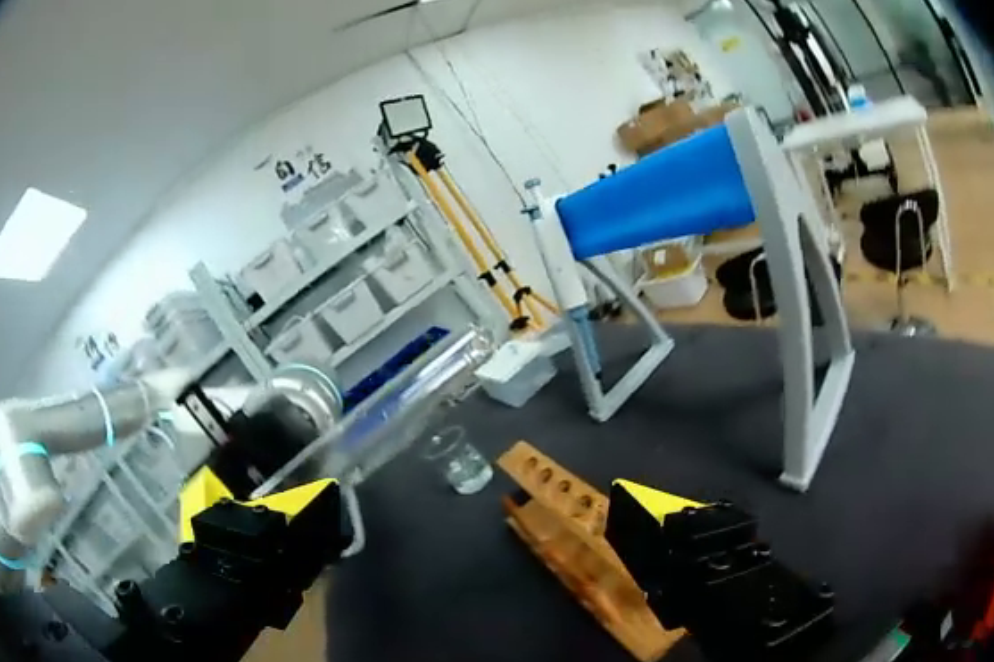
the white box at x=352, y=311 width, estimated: 0.25 metres.
